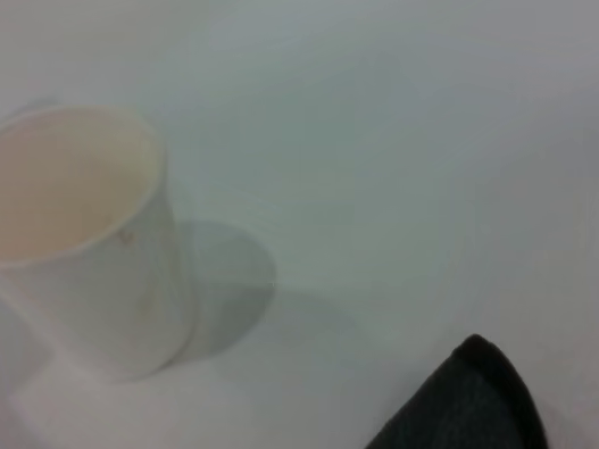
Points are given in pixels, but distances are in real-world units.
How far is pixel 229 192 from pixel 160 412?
113mm

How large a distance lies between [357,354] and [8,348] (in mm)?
144

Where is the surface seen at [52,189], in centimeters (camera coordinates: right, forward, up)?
(-8.8, 24.6, 1.3)

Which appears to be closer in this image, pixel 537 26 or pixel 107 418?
pixel 107 418

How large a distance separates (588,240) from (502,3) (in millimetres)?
176

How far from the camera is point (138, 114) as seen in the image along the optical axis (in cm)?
37.5

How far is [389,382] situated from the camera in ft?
0.82

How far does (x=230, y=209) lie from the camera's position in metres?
0.32

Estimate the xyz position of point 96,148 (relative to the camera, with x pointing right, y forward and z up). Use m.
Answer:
(-0.071, 0.242, 0.027)

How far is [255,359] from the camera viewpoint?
0.26m

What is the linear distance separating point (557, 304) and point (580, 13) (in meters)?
0.20

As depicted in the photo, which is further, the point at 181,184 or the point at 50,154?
the point at 181,184

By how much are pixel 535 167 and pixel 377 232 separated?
0.08 m

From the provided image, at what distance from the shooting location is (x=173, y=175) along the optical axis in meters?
0.34

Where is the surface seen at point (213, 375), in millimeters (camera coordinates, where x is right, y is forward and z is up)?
(-33, 261, -57)

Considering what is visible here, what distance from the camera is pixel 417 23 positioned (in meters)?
0.40

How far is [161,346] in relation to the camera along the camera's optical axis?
0.826 feet

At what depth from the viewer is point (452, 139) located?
0.33 meters

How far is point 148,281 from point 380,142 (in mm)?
153

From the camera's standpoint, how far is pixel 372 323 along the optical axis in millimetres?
267

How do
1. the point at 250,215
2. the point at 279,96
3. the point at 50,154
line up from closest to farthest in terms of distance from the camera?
the point at 50,154, the point at 250,215, the point at 279,96

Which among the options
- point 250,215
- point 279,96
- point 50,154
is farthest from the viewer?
point 279,96

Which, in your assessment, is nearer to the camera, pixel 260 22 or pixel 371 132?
pixel 371 132
